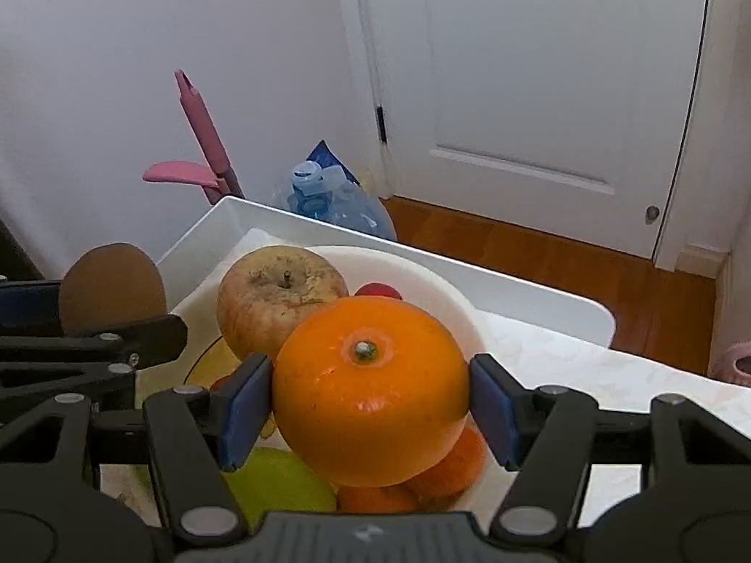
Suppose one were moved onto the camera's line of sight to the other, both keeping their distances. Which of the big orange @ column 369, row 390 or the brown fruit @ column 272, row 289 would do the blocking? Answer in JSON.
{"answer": "the big orange"}
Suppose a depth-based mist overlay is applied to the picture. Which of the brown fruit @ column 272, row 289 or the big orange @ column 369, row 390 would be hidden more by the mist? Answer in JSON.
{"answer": "the brown fruit"}
